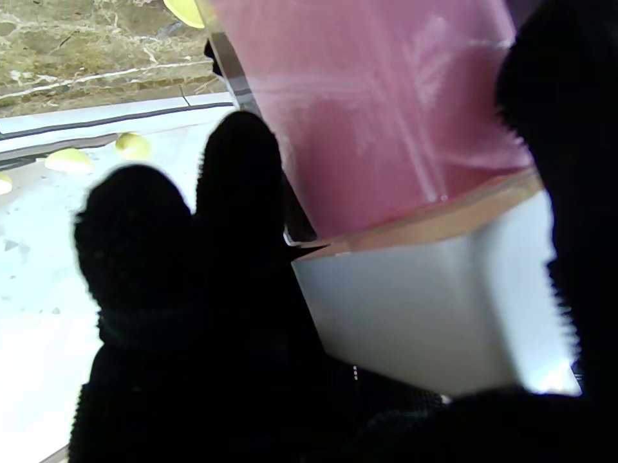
The point at (24, 114) lies at roughly 16.6 inches from the camera.
The point at (119, 108) sits 19.4 inches from the camera.
Depth-wise, the point at (143, 78) exceeds the point at (46, 205) by 2.6 inches.
When the point at (16, 257) and the point at (42, 26) are compared by distance to the camera, the closer is the point at (42, 26).
Looking through the camera, the point at (18, 293) is about 13.8 inches away.
The vector from the point at (24, 114) to the point at (16, 257) has a length of 7.1 inches.
